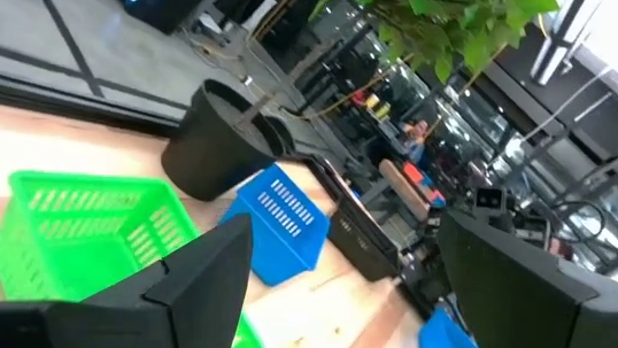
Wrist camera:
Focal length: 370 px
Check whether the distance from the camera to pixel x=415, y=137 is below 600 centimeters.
Yes
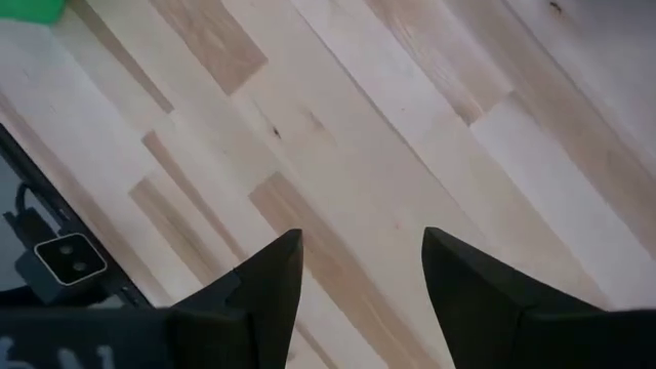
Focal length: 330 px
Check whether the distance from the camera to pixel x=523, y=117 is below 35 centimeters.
Yes
